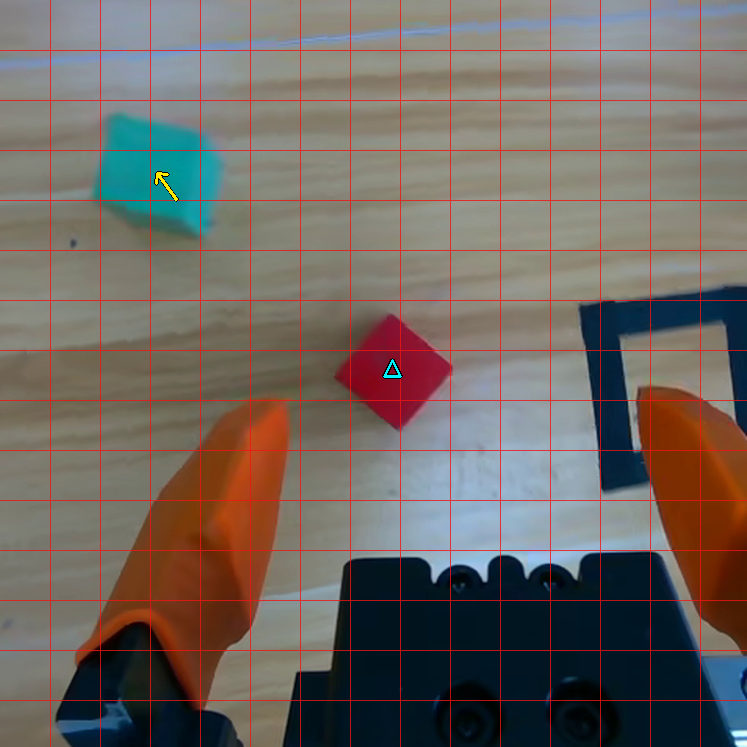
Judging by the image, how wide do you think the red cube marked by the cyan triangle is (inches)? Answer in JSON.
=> {"value_in": 1.6}
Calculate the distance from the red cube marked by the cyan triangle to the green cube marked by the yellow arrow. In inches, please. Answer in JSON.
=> {"value_in": 5.4}
